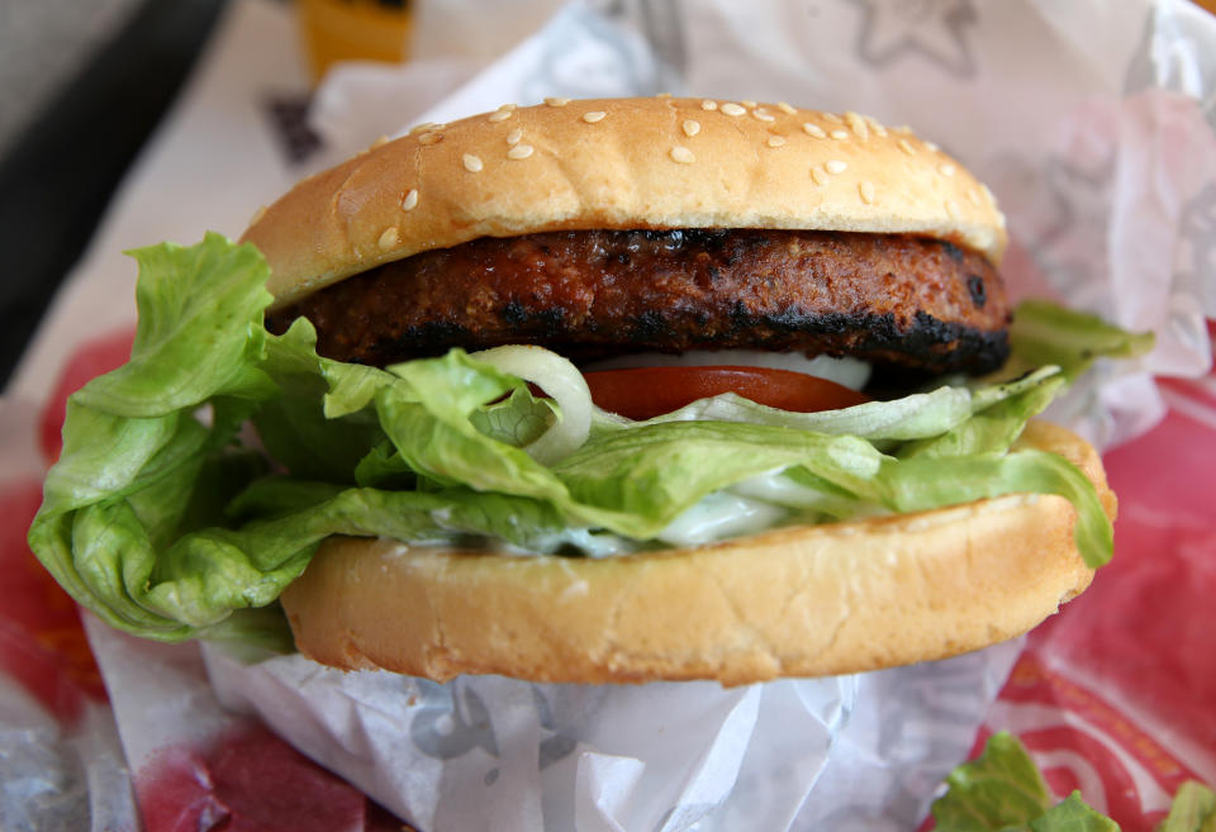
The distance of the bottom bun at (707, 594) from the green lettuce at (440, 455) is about 4 centimeters.
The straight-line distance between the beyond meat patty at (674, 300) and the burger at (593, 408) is 2 centimeters.
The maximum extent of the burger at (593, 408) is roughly 15 centimeters.
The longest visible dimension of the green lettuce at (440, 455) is 14 centimeters.
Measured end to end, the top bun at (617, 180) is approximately 10 centimeters.
